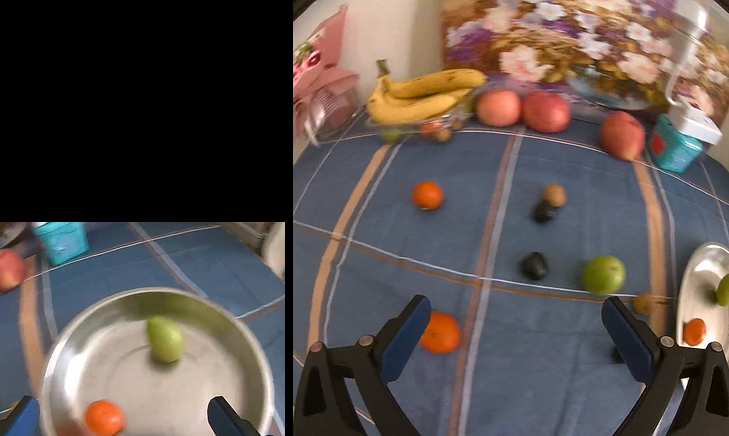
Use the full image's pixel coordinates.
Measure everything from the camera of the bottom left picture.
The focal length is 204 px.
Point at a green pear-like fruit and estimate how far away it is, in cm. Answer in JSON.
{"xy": [164, 338], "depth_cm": 20.6}
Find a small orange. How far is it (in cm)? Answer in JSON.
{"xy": [104, 418], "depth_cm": 17.4}
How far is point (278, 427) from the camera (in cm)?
16.3
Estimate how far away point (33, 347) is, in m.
0.25
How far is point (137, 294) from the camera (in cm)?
24.1
